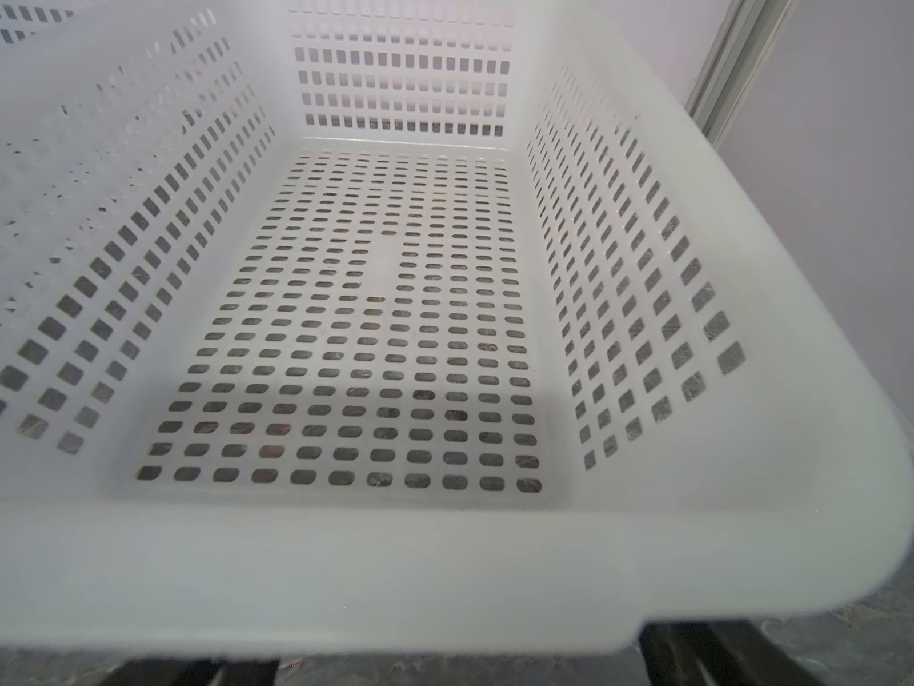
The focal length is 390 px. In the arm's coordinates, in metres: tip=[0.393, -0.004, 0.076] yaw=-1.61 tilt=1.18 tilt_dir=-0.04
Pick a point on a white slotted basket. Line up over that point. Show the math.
White slotted basket: at (380, 353)
Going straight down, the gripper lands at: (453, 592)
Offset right in the picture ≈ -0.038 m
Offset up in the picture ≈ 0.098 m
Picture right, in the arm's axes = (cos(yaw), sin(yaw)) = (cos(-1.61), sin(-1.61)) = (-0.039, -0.999)
Picture up, in the arm's axes = (-sin(yaw), cos(yaw)) = (0.999, -0.039)
Move = offset right × picture right + offset up × picture up = -0.038 × (-0.039, -0.999) + 0.098 × (0.999, -0.039) = (0.099, 0.034) m
Target = tip + move = (0.393, -0.004) + (0.099, 0.034) = (0.492, 0.030) m
Distance to move = √(0.099² + 0.034²) = 0.105 m
Lined up before moving (within 0.02 m)? 0.105 ≥ 0.02, so no
